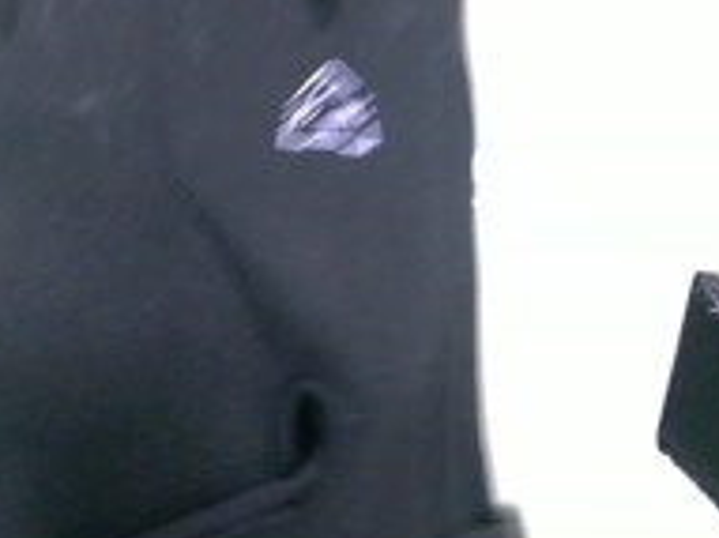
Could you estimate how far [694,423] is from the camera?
0.299ft

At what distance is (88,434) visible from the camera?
0.117m

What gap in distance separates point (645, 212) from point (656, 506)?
0.057m

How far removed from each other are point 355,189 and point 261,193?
0.015m

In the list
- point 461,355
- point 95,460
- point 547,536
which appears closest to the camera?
point 95,460

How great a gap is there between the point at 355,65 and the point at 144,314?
0.167ft

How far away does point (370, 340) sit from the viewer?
0.125 metres

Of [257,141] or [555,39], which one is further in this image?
[555,39]

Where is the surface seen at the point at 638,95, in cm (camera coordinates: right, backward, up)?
(5.4, -17.3, 3.4)

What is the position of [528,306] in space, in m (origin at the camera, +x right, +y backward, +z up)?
(0.032, -0.163, -0.008)

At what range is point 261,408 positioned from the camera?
0.390 ft

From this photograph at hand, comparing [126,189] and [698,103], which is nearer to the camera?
[126,189]

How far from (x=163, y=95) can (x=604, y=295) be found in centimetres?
9.4

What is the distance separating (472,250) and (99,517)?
0.243 feet

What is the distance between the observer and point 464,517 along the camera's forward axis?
13.2 centimetres

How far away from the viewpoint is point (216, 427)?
0.118 meters

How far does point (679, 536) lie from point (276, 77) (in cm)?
11.5

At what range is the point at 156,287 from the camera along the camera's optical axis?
0.120 metres

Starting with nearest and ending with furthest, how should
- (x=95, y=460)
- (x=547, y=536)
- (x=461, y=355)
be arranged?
(x=95, y=460) → (x=461, y=355) → (x=547, y=536)

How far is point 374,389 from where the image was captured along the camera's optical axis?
0.125 metres

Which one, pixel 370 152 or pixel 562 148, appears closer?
pixel 370 152

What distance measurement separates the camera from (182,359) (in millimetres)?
119

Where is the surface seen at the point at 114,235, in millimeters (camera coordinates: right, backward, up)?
(-37, -120, 5)
